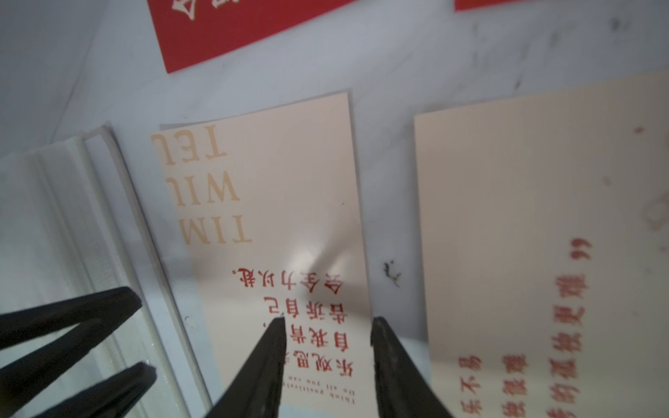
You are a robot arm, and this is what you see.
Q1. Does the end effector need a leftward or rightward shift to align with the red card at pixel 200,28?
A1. Left

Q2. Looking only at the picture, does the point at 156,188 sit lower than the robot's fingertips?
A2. No

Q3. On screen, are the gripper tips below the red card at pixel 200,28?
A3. Yes

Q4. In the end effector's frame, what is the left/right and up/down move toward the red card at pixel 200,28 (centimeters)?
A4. Left by 5.2 centimeters, up by 10.4 centimeters

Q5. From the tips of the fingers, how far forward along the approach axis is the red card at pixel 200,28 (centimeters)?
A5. 5.1 centimeters

